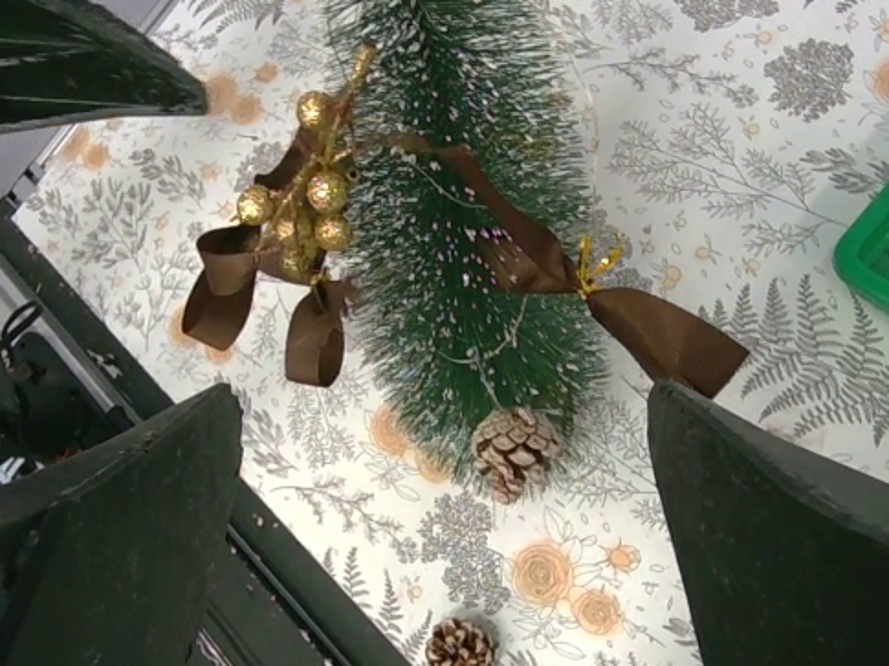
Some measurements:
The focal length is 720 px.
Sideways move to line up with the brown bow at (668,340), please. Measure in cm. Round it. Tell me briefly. Around 7 centimeters right.
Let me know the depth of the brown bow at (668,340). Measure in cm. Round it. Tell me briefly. Roughly 22 centimeters.
